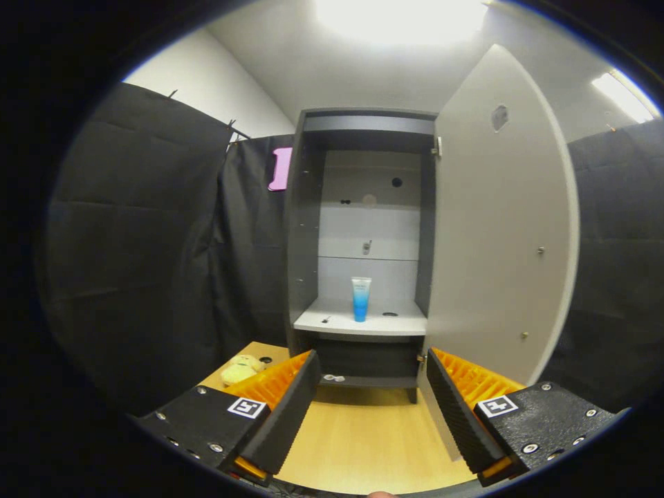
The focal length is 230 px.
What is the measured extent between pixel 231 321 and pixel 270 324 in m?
0.21

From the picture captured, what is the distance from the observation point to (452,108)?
0.36m

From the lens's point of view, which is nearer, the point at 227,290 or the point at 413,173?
the point at 413,173

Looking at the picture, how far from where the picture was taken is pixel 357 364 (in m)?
0.61

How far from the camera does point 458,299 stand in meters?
0.34

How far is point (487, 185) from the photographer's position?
26.4 centimetres

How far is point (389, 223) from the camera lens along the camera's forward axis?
73.6 centimetres

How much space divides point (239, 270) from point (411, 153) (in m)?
0.93

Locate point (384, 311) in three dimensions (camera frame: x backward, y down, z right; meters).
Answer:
(-0.614, 0.206, 0.145)

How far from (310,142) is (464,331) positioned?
0.66m

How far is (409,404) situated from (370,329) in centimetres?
34.2

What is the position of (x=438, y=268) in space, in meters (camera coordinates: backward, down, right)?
(-0.461, 0.050, 0.234)

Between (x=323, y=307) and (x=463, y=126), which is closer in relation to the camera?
(x=463, y=126)

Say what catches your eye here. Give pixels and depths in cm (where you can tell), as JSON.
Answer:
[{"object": "blue tube", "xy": [361, 298], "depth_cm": 54.9}, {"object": "light wooden desk", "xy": [365, 443]}, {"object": "yellow plush toy", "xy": [240, 370], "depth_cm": 57.6}, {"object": "tall grey cabinet", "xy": [303, 229], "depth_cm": 60.8}]

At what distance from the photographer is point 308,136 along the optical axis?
0.58m

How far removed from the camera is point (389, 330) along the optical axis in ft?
1.60

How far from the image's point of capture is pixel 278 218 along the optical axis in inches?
43.40

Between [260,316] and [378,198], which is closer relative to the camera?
[378,198]
